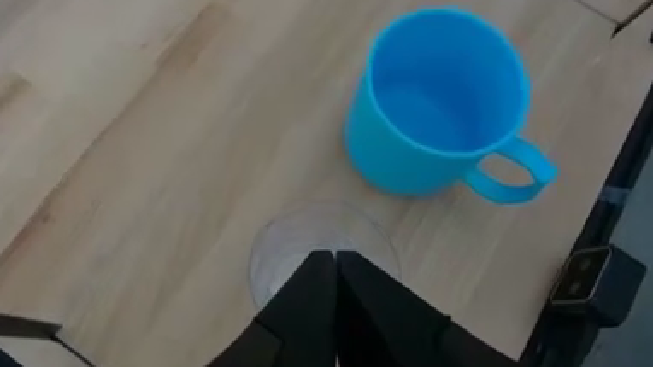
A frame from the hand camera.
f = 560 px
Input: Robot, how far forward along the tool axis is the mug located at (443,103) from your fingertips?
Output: 25.8 centimetres
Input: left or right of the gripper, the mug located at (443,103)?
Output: Right
